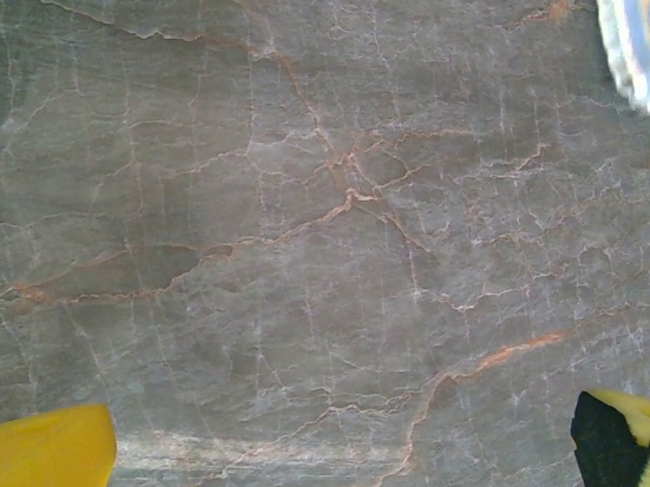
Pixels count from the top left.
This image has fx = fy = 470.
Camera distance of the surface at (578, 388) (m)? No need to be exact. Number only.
0.24
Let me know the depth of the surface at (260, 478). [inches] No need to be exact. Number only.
7
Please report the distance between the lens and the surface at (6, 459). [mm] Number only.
70
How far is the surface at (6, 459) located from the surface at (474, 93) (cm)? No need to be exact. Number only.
21
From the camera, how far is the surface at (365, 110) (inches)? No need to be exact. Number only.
8
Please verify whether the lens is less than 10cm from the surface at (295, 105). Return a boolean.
false
